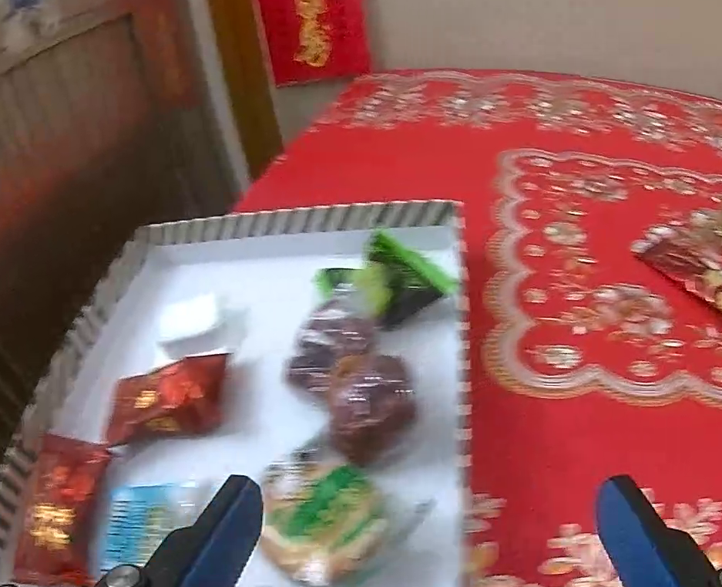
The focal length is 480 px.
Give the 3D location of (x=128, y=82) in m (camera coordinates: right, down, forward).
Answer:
(-0.292, -0.264, 0.494)

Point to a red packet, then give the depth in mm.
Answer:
(696, 271), 243 mm

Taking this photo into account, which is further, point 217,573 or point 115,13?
point 115,13

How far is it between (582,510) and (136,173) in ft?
1.90

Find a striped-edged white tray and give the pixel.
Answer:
(461, 341)

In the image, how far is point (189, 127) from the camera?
627 millimetres

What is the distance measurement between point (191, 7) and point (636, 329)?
0.68 m

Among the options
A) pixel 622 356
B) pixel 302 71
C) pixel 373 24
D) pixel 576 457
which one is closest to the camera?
pixel 576 457

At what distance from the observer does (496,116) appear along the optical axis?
0.47 m

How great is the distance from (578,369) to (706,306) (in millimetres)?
108

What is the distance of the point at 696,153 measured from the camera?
389 millimetres

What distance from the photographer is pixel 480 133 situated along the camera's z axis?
440 mm

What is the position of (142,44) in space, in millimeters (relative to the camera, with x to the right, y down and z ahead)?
(-286, -323, 501)

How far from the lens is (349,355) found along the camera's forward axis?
196 millimetres

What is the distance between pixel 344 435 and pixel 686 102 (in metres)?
0.66

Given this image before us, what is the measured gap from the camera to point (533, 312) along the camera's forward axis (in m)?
0.25

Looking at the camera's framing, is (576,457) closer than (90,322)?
Yes

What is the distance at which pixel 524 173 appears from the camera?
0.37 metres

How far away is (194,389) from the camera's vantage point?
8.39 inches
